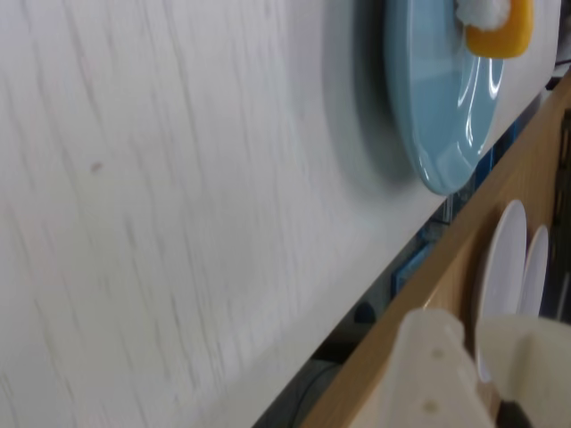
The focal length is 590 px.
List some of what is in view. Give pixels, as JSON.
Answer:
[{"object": "white table", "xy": [178, 224]}, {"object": "dish", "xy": [436, 116]}]

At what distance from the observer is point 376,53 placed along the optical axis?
0.360m
